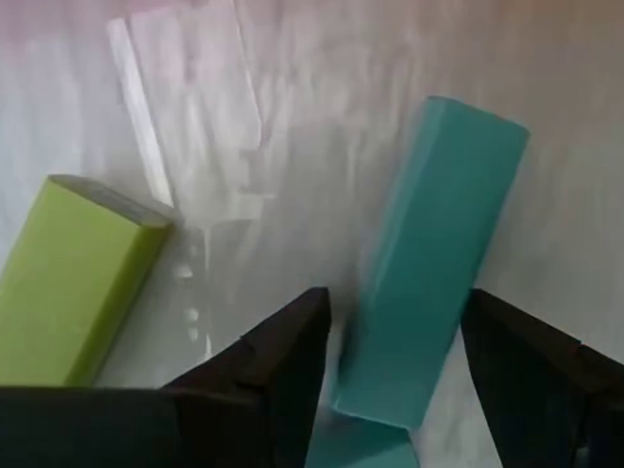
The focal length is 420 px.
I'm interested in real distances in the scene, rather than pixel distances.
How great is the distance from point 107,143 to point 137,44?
0.93 inches

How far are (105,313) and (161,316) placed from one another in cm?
1.5

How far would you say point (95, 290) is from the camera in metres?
0.094

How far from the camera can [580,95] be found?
10.2 centimetres

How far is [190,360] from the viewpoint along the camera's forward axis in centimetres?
11.0

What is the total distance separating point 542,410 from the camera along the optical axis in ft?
0.208

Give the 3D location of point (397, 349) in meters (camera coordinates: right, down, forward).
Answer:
(0.020, 0.026, 0.095)

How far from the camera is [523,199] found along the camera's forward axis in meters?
0.106

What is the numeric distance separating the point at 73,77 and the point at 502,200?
100 millimetres

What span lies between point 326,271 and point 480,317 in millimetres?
39

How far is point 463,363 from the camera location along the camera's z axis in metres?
0.112

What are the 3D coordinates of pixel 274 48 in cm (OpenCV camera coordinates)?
(-0.8, -4.3, 9.9)

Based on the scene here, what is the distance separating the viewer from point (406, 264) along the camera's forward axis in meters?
0.092

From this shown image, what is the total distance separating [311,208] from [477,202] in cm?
3.9

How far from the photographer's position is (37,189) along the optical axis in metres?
0.103

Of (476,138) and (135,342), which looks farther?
(135,342)

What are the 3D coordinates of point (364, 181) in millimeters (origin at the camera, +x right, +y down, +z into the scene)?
(13, -13, 104)

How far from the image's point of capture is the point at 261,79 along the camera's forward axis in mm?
100

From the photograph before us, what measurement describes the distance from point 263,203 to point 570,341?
0.072 m
